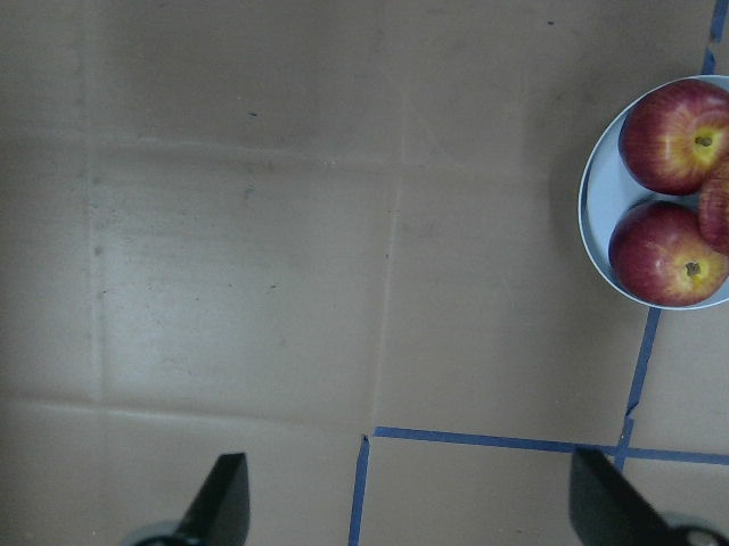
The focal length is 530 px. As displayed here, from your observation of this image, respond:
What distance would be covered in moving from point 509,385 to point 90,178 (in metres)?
0.40

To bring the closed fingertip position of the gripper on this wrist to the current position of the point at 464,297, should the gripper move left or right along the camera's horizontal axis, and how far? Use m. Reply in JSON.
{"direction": "right", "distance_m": 0.072}

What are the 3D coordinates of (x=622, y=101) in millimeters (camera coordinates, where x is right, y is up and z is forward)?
(202, 135, 417)

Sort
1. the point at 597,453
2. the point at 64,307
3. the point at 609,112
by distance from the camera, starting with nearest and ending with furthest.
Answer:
the point at 597,453
the point at 609,112
the point at 64,307

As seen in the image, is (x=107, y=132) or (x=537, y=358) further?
(x=537, y=358)

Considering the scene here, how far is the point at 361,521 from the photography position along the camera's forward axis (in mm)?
513

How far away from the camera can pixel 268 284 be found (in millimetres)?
457

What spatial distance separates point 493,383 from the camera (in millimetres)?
476

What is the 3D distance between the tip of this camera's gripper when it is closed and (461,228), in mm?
306

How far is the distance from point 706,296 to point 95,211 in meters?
0.48

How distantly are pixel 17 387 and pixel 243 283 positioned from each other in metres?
0.24

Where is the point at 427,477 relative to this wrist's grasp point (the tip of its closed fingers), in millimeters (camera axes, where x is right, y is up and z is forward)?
(46, -135, 339)

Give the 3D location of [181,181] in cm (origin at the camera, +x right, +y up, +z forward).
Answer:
(-15.2, 7.6, 43.6)

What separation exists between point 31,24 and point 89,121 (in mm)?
82

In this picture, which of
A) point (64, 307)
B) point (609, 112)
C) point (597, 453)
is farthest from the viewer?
point (64, 307)

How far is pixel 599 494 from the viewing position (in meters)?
0.13

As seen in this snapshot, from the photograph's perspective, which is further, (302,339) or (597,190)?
(302,339)

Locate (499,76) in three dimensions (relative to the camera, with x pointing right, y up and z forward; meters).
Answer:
(0.103, 0.153, 0.413)

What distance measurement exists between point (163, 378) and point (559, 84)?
0.42 metres

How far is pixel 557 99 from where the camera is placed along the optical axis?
41.7 cm

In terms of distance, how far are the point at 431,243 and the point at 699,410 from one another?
0.29m

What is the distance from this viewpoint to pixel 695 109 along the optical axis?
0.35 meters

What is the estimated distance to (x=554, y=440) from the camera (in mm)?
489

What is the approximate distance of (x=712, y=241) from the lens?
369 mm

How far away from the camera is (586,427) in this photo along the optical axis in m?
0.48

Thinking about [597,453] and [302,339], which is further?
[302,339]

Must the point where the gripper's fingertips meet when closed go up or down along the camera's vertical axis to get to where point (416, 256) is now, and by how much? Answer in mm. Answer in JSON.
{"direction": "up", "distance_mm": 72}
